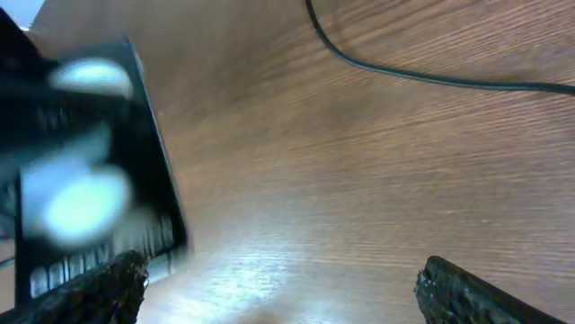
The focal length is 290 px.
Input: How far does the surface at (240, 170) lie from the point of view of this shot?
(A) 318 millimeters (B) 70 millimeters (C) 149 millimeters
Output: A
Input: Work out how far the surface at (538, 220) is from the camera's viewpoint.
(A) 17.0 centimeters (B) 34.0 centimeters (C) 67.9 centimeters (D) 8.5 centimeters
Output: A
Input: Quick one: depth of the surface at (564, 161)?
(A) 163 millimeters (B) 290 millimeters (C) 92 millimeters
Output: A
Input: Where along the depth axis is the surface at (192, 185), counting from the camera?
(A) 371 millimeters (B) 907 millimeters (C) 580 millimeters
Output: A
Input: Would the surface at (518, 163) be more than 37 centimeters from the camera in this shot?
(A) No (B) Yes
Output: A
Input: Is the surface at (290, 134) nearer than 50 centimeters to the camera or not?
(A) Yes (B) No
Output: A
